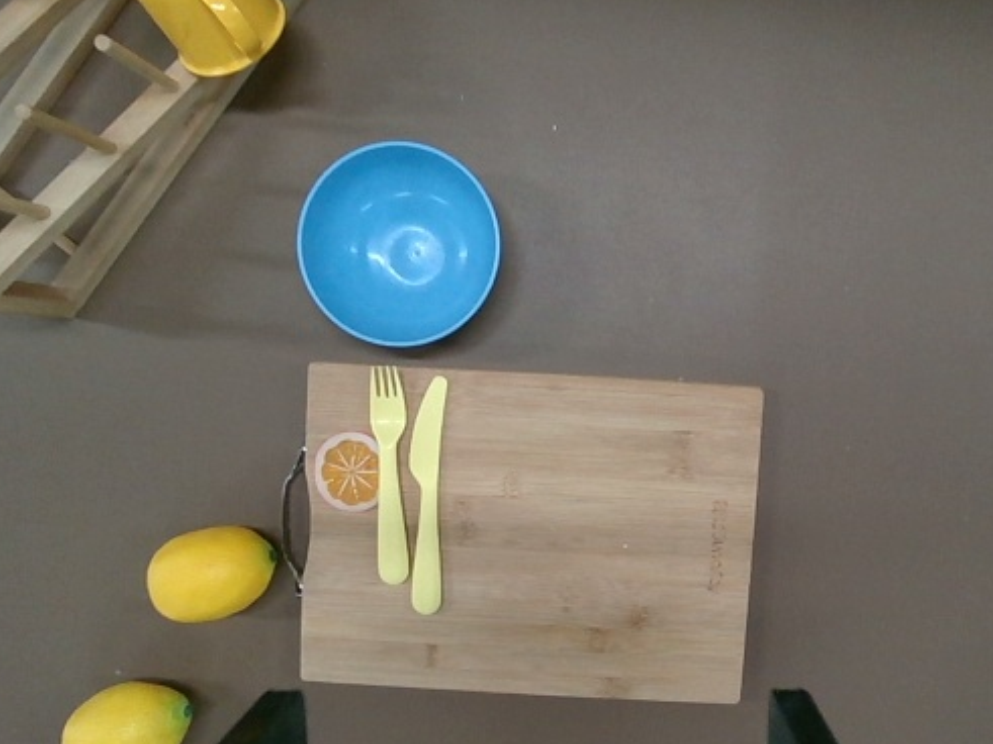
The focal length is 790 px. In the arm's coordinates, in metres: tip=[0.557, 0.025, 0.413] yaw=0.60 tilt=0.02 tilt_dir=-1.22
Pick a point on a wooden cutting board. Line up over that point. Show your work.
Wooden cutting board: at (597, 498)
Spot straight below the gripper: (578, 438)
Error right in the image: about 0.013 m
Error up in the image: about -0.044 m
Image right, in the arm's axes = (cos(yaw), sin(yaw)) = (cos(0.60), sin(0.60)) = (0.825, 0.565)
Image up, in the arm's axes = (-sin(yaw), cos(yaw)) = (-0.565, 0.825)
Move = error right * image right + error up * image up = 0.013 * (0.825, 0.565) + (-0.044) * (-0.565, 0.825) = (0.036, -0.029) m
New position = tip + move = (0.557, 0.025) + (0.036, -0.029) = (0.593, -0.004) m
Distance to move = sqrt(0.036^2 + (-0.029)^2) = 0.046 m
Lined up before moving (within 0.02 m)? 0.046 >= 0.02, so no
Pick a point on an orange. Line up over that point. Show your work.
Orange: at (346, 468)
Spot straight below the gripper: (578, 438)
Error right in the image: about -0.166 m
Error up in the image: about -0.018 m
Image right, in the arm's axes = (cos(yaw), sin(yaw)) = (cos(0.60), sin(0.60)) = (0.825, 0.565)
Image up, in the arm's axes = (-sin(yaw), cos(yaw)) = (-0.565, 0.825)
Move = error right * image right + error up * image up = -0.166 * (0.825, 0.565) + (-0.018) * (-0.565, 0.825) = (-0.127, -0.109) m
New position = tip + move = (0.557, 0.025) + (-0.127, -0.109) = (0.430, -0.084) m
Distance to move = sqrt((-0.127)^2 + (-0.109)^2) = 0.167 m
Lined up before moving (within 0.02 m)? 0.167 >= 0.02, so no
